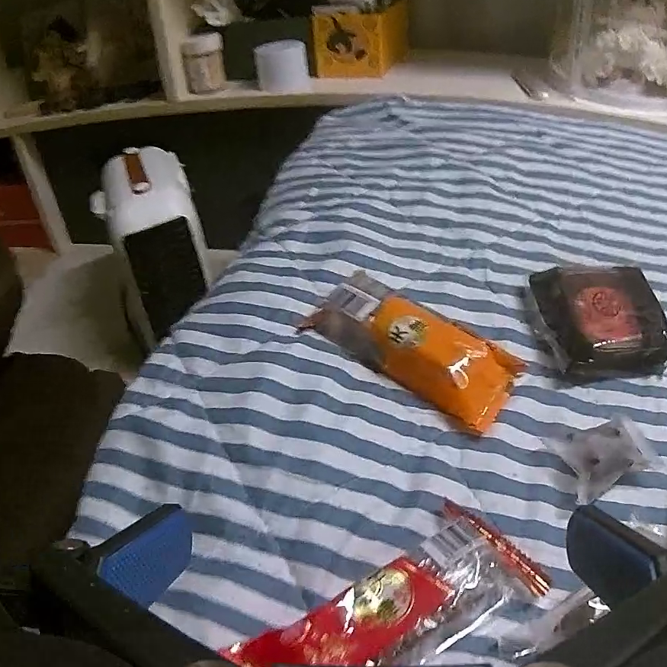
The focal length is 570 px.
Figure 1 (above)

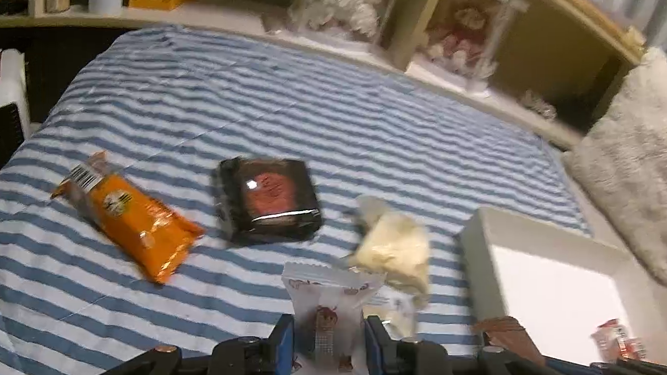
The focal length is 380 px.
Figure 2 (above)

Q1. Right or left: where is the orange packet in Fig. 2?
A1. Left.

